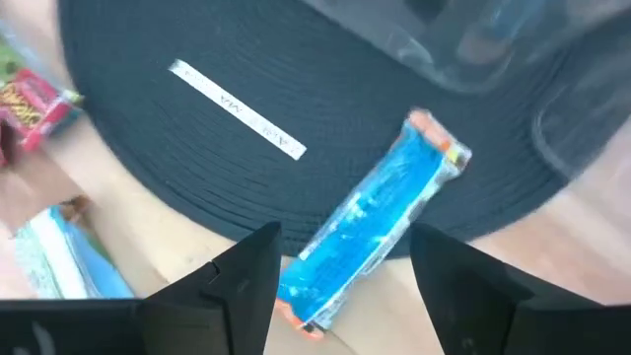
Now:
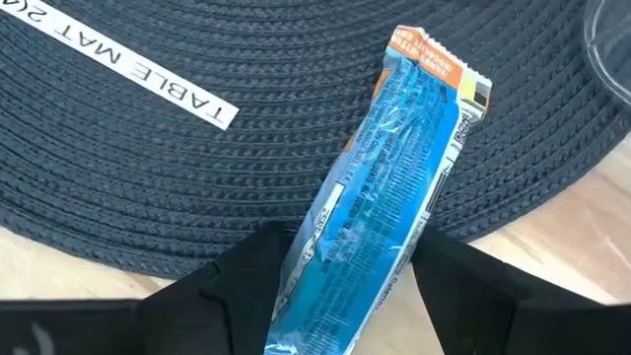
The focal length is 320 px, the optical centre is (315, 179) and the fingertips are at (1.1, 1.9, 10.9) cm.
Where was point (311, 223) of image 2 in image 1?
[338, 212]
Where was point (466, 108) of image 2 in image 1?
[449, 165]
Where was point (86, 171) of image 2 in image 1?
[213, 174]
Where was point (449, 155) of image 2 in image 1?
[429, 188]
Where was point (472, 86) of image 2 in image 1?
[456, 153]
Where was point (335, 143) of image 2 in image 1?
[362, 175]
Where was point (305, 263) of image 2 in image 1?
[329, 234]
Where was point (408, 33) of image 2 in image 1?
[420, 113]
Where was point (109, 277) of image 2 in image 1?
[218, 239]
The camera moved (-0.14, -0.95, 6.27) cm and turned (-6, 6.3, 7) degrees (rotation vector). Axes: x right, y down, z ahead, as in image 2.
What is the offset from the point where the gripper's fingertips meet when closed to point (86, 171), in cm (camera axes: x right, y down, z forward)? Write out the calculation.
Match in image 1: (213, 174)
Lens distortion: small
Corrected for the turn = (213, 174) rotated by (6, -6.3, -7) degrees = (170, 155)
Shift in x = 170 - 86 = 84 px
Pixels from centre = 170 - 315 = -145 px
Depth = (focal length * move right - pixels from centre * move ahead) / shift = (320 * (-0.14) - (-145) * 6.27) / 84 = (-44.8 - (-909.15)) / 84 = 864.35 / 84 = 10.3 cm
Right of the camera = (x - centre x) * depth / focal length = (86 - 315) * 10.3 / 320 = -7.4 cm
Down from the camera = (y - centre y) * depth / focal length = (171 - 179) * 10.3 / 320 = -0.3 cm
Offset = (right, down, depth) - fingertips = (-7.4, -0.3, 10.3) - (1.1, 1.9, 10.9) = (-8.5, -2.2, -0.6) cm
Between the fingers? no
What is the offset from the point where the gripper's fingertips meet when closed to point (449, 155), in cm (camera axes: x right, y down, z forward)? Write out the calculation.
Match in image 1: (429, 188)
Lens distortion: small
Corrected for the turn = (429, 188) rotated by (6, -6.3, -7) degrees = (389, 143)
Shift in x = 389 - 449 = -60 px
Pixels from centre = 389 - 315 = 74 px
Depth = (focal length * move right - pixels from centre * move ahead) / shift = (320 * (-0.14) - 74 * 6.27) / (-60) = (-44.8 - 463.98) / (-60) = -508.78 / (-60) = 8.5 cm
Right of the camera = (x - centre x) * depth / focal length = (449 - 315) * 8.5 / 320 = 3.6 cm
Down from the camera = (y - centre y) * depth / focal length = (155 - 179) * 8.5 / 320 = -0.6 cm
Offset = (right, down, depth) - fingertips = (3.6, -0.6, 8.5) - (1.1, 1.9, 10.9) = (2.5, -2.5, -2.4) cm
Between the fingers? no
